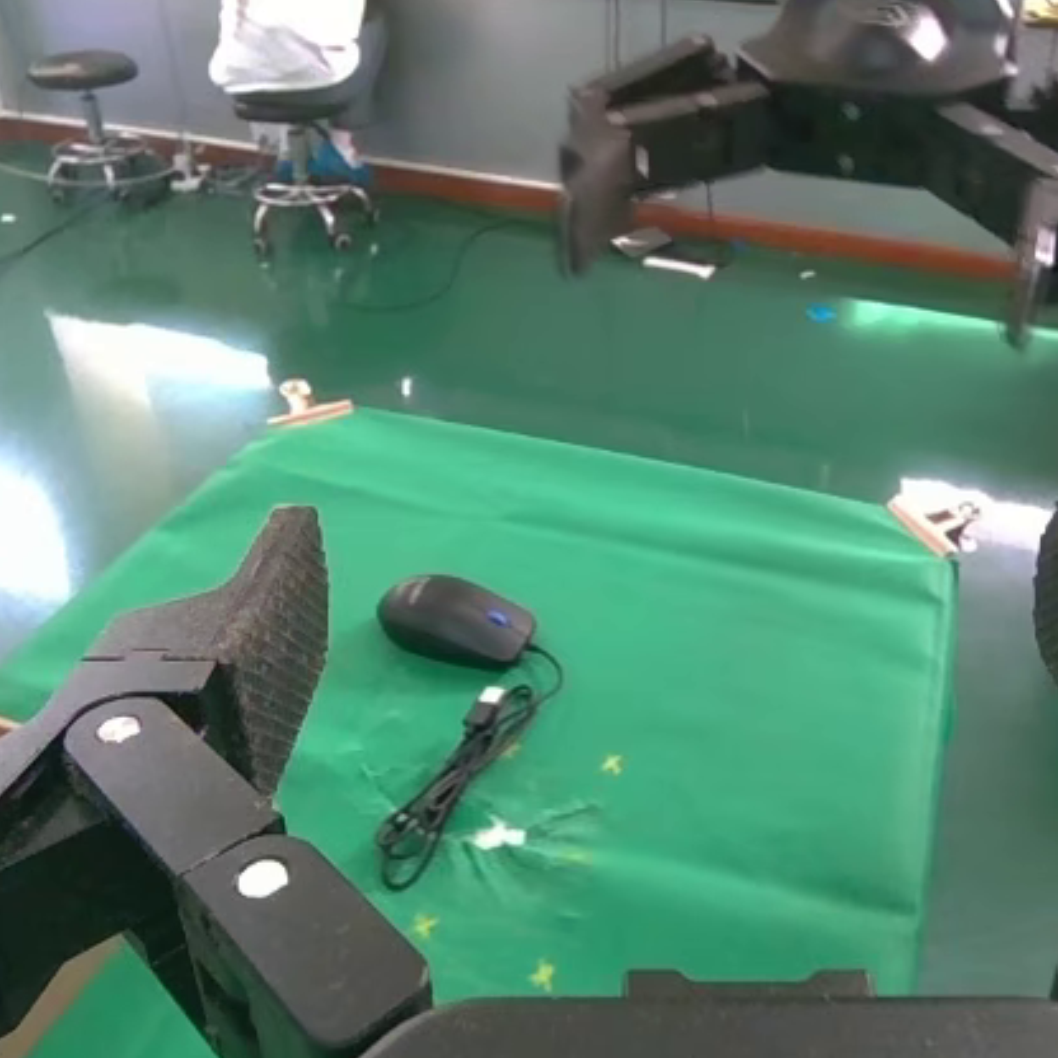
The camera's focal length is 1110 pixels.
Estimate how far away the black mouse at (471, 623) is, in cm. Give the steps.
Physical span ≈ 10.8 cm
Endpoints: (380, 601), (533, 639)
Span in the image = sqrt((533 - 380)^2 + (639 - 601)^2) = 158 px
Distance from the camera = focal length * physical span / span in the image = 1110 * 10.8 / 158 = 75.9 cm
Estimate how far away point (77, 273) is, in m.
3.098
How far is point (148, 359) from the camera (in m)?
2.684
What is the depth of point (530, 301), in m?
2.995
